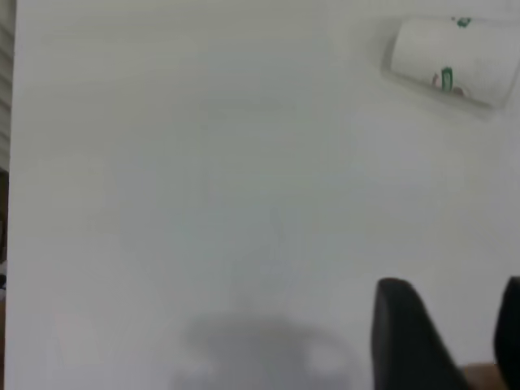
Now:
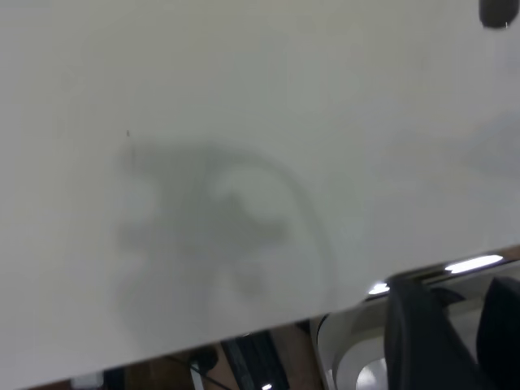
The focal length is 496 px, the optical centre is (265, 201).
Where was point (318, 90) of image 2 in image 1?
[391, 165]
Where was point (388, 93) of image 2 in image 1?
[462, 175]
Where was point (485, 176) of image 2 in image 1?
out of view
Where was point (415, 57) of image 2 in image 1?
[490, 146]
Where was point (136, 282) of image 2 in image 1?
[189, 328]
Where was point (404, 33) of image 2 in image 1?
[478, 124]
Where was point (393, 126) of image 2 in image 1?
[466, 207]
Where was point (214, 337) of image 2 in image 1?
out of view
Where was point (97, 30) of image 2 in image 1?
[200, 98]
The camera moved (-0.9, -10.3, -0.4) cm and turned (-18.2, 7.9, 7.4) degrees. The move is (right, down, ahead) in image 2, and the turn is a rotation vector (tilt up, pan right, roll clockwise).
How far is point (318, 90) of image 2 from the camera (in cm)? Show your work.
Same point in image 1: (391, 165)
Lens distortion: small
With the camera's turn undone = (391, 165) rotated by (18.2, -7.9, -7.4) degrees = (311, -13)
Parallax in y = -13 - 90 = -103 px
Pixels from centre = -13 - 201 = -214 px
Depth = (focal length * move down - pixels from centre * move ahead) / parallax = (496 * (-10.3) - (-214) * (-0.4)) / (-103) = (-5108.8 - 85.6) / (-103) = -5194.4 / (-103) = 50.4 cm
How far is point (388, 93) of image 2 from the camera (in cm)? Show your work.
Same point in image 1: (462, 175)
Lens distortion: small
With the camera's turn undone = (462, 175) rotated by (18.2, -7.9, -7.4) degrees = (382, -9)
Parallax in y = -9 - 93 = -102 px
Pixels from centre = -9 - 201 = -210 px
Depth = (focal length * move down - pixels from centre * move ahead) / parallax = (496 * (-10.3) - (-210) * (-0.4)) / (-102) = (-5108.8 - 84) / (-102) = -5192.8 / (-102) = 50.9 cm
